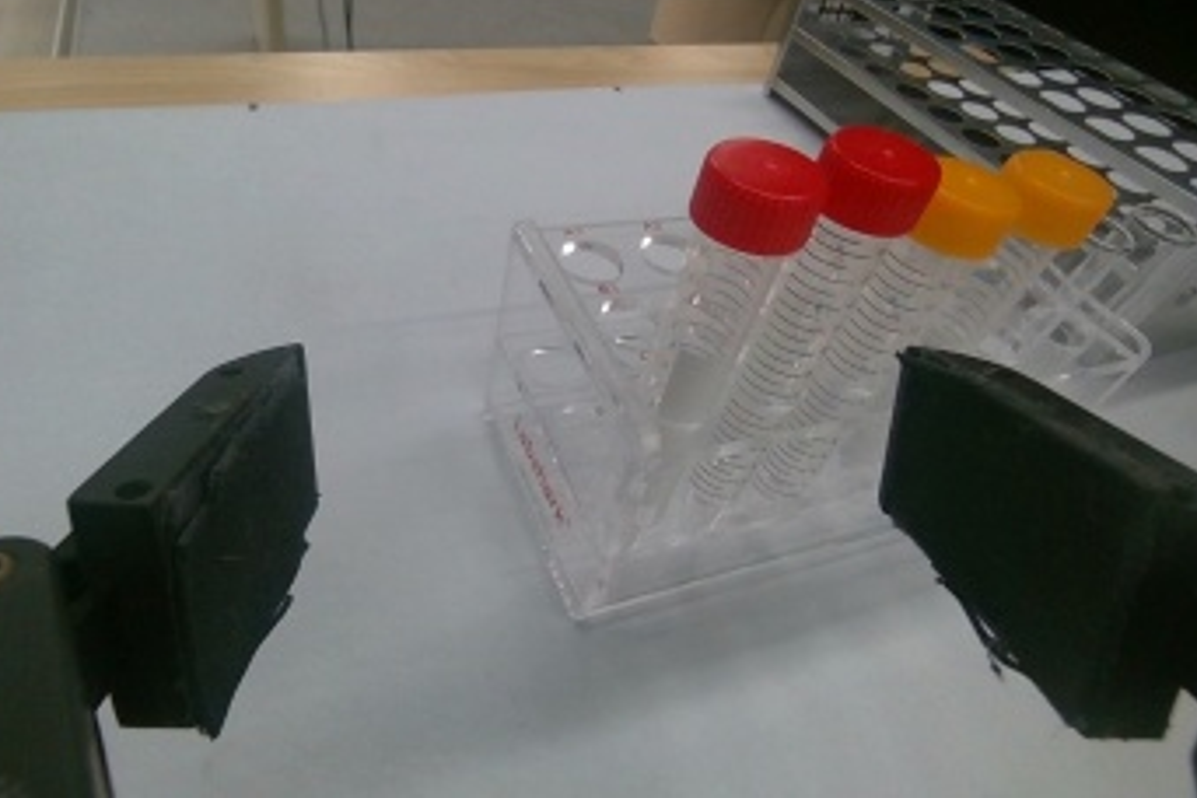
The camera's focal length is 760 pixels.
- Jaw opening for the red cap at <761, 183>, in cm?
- Maybe 2.0 cm.
